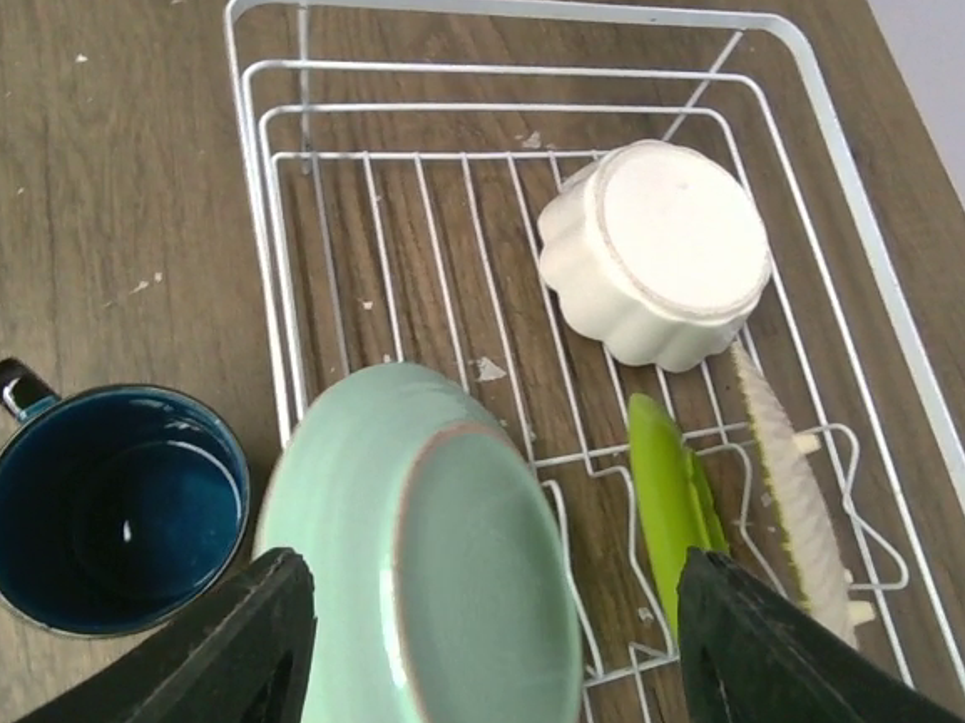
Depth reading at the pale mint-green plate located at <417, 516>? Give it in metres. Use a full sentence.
Looking through the camera, the pale mint-green plate is about 0.212m away.
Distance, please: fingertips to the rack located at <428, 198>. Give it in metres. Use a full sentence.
From the end effector fingertips to the rack it is 0.332m.
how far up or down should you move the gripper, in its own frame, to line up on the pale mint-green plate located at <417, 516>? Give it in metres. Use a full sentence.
The gripper's vertical error to the pale mint-green plate located at <417, 516>, expressed in its own frame, is 0.067m down.
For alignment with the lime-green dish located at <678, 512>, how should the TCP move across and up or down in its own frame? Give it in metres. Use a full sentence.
The in-plane displacement from the gripper axis to the lime-green dish located at <678, 512> amounts to 0.072m right and 0.094m down.
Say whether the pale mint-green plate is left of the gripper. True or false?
true
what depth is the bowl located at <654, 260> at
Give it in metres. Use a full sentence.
In this image, the depth of the bowl located at <654, 260> is roughly 0.349m.
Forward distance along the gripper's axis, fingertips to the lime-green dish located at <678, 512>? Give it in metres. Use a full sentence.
Along where the gripper points, the separation between its tips and the lime-green dish located at <678, 512> is 0.135m.
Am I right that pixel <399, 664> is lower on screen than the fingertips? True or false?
True.
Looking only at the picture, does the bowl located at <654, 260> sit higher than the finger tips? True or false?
True.
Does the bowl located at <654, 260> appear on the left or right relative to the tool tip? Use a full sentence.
From the hand's current position, the bowl located at <654, 260> is to the right.
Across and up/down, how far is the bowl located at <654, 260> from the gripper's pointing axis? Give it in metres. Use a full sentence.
The in-plane displacement from the gripper axis to the bowl located at <654, 260> amounts to 0.085m right and 0.031m down.
